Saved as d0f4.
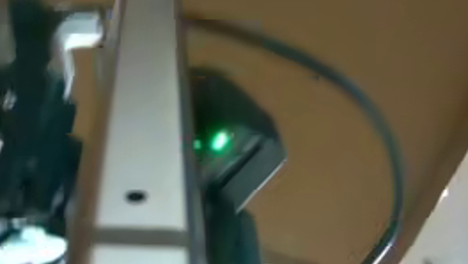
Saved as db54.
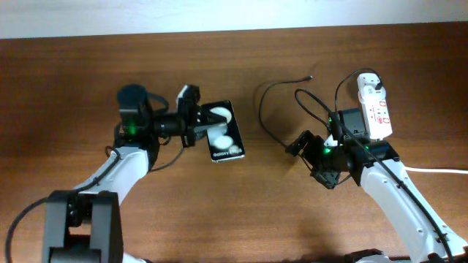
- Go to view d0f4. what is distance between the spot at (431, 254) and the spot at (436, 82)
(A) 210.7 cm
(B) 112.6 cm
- A
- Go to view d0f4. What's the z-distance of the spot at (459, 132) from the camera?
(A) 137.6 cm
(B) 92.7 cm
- B
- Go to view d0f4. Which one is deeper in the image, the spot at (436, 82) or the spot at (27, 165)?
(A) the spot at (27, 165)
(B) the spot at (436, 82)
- B
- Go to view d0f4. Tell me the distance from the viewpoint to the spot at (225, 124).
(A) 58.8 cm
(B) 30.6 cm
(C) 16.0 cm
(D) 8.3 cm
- B
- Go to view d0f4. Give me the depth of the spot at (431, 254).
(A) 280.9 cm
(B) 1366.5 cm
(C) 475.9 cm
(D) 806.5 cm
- A
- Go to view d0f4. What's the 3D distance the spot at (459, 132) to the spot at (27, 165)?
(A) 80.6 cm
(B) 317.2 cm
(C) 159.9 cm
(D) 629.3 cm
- A
